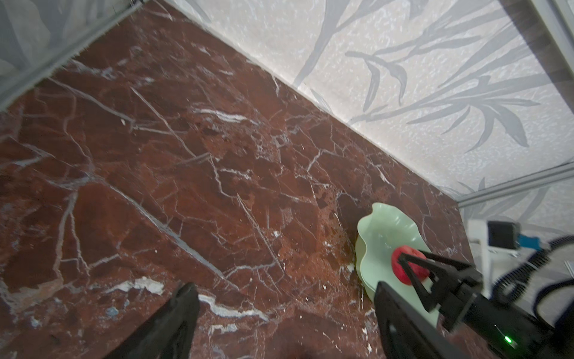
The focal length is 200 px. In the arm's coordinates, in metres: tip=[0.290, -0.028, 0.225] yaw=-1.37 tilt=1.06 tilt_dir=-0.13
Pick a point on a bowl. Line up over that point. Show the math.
Bowl: at (387, 229)
Where the gripper would land: (198, 297)
Gap right in the picture ≈ 0.376 m
Gap up in the picture ≈ 0.122 m
Picture right, in the arm's axes = (cos(yaw), sin(yaw)) = (cos(-1.37), sin(-1.37)) = (0.199, -0.980)
Picture up, in the arm's axes = (-sin(yaw), cos(yaw)) = (0.980, 0.199)
Move = gap right · picture right + gap up · picture up = 0.376 · (0.199, -0.980) + 0.122 · (0.980, 0.199) = (0.194, -0.344) m
New position = tip + move = (0.290, -0.028) + (0.194, -0.344) = (0.484, -0.372) m
Distance to move = √(0.194² + (-0.344)²) = 0.395 m
Already lined up (within 0.02 m)? 0.395 ≥ 0.02, so no
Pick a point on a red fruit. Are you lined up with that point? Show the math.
Red fruit: at (421, 273)
Where the gripper would land: (198, 297)
Gap right in the picture ≈ 0.318 m
Gap up in the picture ≈ 0.029 m
Picture right, in the arm's axes = (cos(yaw), sin(yaw)) = (cos(-1.37), sin(-1.37)) = (0.199, -0.980)
Picture up, in the arm's axes = (-sin(yaw), cos(yaw)) = (0.980, 0.199)
Move = gap right · picture right + gap up · picture up = 0.318 · (0.199, -0.980) + 0.029 · (0.980, 0.199) = (0.092, -0.306) m
New position = tip + move = (0.290, -0.028) + (0.092, -0.306) = (0.382, -0.334) m
Distance to move = √(0.092² + (-0.306)²) = 0.320 m
Lined up (within 0.02 m)? 0.320 ≥ 0.02, so no
